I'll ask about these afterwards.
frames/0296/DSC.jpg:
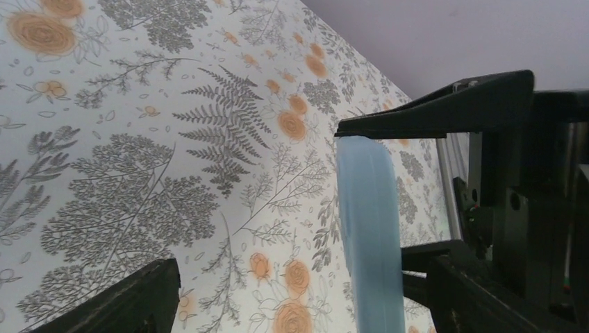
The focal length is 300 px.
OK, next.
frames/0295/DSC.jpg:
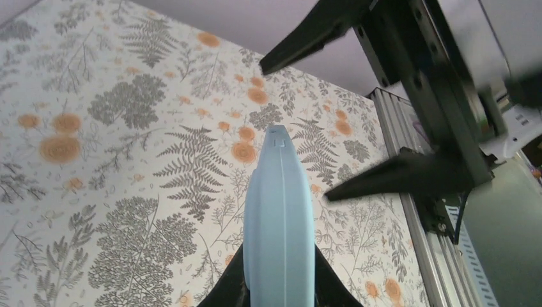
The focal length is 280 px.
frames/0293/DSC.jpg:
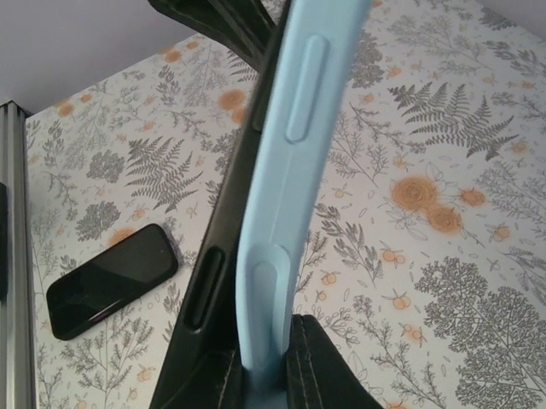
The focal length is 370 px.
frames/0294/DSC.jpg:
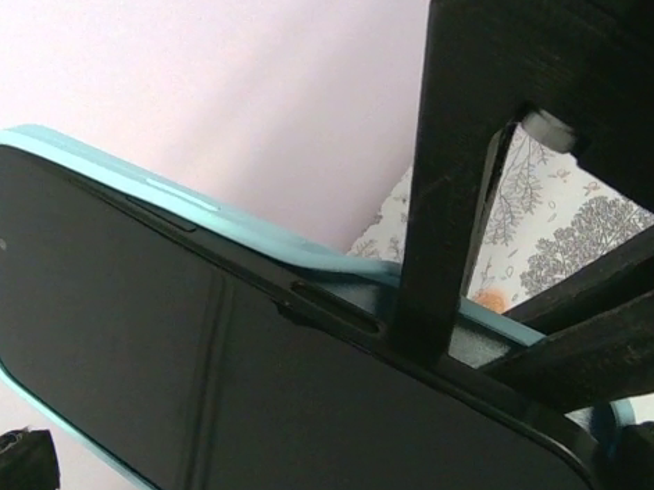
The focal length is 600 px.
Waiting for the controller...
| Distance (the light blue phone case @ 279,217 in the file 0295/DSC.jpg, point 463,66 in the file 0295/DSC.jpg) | 14 centimetres |
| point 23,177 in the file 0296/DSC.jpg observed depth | 19 centimetres |
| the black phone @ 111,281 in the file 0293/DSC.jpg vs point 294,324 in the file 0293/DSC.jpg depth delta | 32 centimetres |
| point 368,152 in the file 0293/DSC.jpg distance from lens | 43 centimetres |
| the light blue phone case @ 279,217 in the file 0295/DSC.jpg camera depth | 6 centimetres |
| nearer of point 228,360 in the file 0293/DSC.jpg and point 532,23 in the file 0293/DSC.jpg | Point 228,360 in the file 0293/DSC.jpg |
